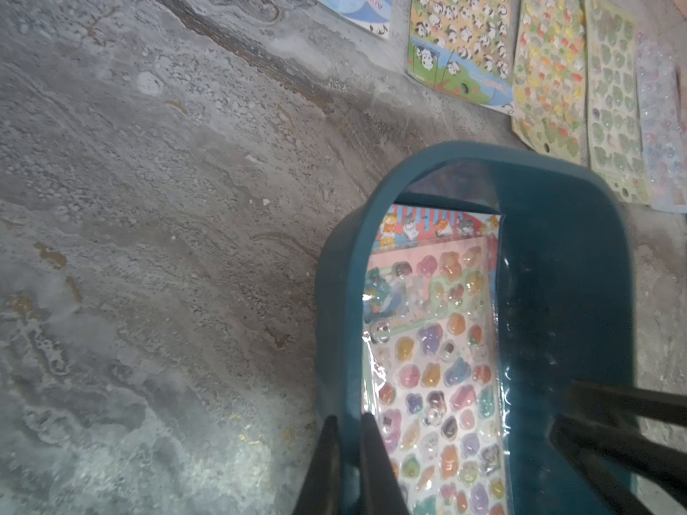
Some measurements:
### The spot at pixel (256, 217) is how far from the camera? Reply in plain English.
Somewhere near 14.9 cm.

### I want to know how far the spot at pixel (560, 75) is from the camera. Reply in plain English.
I'd say 25.8 cm.

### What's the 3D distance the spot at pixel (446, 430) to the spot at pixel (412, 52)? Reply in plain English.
Roughly 22.0 cm in a straight line.

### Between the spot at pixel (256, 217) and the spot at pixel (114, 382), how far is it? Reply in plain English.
Estimated: 8.9 cm.

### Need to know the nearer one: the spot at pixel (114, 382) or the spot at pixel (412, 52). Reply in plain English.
The spot at pixel (114, 382) is nearer.

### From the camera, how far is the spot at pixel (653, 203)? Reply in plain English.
Around 30.7 cm.

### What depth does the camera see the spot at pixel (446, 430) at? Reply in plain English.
The spot at pixel (446, 430) sits about 15.5 cm away.

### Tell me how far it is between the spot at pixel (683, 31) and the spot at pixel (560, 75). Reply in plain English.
29.7 cm

